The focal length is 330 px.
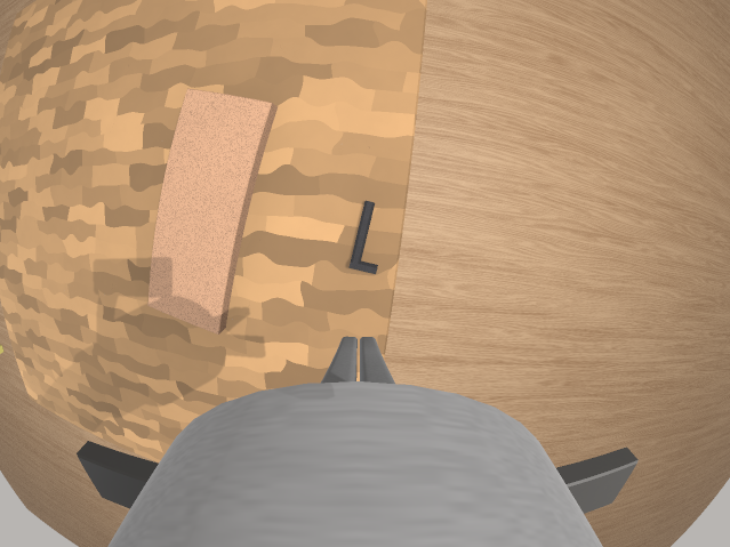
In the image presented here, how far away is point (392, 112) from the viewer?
28.1 centimetres

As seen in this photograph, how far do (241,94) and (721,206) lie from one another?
1.899 metres

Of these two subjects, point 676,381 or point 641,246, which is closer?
point 641,246

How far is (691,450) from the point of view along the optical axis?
1282 millimetres

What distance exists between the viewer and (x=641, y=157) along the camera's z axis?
2.852 feet

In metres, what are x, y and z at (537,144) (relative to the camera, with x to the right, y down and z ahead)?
(0.542, -0.405, 0.890)

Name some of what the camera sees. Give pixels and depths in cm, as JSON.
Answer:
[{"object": "box", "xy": [206, 204], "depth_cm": 28.8}, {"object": "hex key", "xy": [361, 241], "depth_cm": 30.5}]

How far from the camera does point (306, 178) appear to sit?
0.299 metres

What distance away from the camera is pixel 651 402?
3.760 feet

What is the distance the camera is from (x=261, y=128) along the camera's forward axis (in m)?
0.269

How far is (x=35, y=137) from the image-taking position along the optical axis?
283mm

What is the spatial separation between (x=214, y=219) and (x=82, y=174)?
0.226 meters

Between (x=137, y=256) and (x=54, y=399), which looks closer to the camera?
(x=137, y=256)

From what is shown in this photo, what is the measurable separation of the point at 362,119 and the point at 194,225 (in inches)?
7.50

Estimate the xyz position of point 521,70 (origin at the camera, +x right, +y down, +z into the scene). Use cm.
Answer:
(49.4, -64.1, 82.9)

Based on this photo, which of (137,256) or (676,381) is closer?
(137,256)

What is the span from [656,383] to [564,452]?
57.9 cm

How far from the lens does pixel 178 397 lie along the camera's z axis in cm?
37.4
